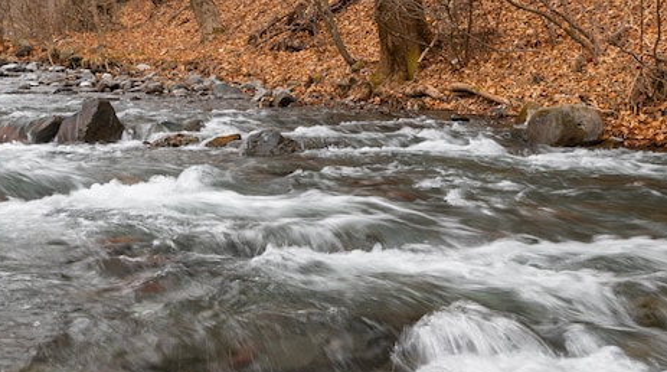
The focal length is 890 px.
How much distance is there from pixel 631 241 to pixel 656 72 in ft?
13.3

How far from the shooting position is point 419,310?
210 inches

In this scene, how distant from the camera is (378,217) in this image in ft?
24.1

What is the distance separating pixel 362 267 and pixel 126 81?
36.1ft

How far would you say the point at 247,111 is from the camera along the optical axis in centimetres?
1256

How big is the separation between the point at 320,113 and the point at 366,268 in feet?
20.8

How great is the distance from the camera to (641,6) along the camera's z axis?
10467mm

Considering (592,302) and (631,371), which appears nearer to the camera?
(631,371)

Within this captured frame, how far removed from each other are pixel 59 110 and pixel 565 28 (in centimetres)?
728

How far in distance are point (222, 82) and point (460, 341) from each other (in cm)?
1086

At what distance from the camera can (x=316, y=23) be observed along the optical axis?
1599 centimetres

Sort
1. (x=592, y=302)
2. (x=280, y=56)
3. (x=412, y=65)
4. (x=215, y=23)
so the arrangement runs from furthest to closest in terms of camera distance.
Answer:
1. (x=215, y=23)
2. (x=280, y=56)
3. (x=412, y=65)
4. (x=592, y=302)

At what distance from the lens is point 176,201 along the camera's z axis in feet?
25.5

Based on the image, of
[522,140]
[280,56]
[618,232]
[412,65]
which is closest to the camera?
[618,232]

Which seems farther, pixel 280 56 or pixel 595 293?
pixel 280 56

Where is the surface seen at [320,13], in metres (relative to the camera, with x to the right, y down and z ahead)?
(-0.24, -3.11, 15.78)

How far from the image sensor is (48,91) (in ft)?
50.2

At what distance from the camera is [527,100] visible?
11.3m

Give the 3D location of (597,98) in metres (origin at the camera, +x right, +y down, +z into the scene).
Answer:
(3.14, -1.05, 10.70)

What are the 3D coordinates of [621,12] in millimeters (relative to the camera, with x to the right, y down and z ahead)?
(3843, -2332, 11906)

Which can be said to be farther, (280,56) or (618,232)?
(280,56)

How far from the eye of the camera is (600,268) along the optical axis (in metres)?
6.11

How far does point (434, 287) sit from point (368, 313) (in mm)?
712
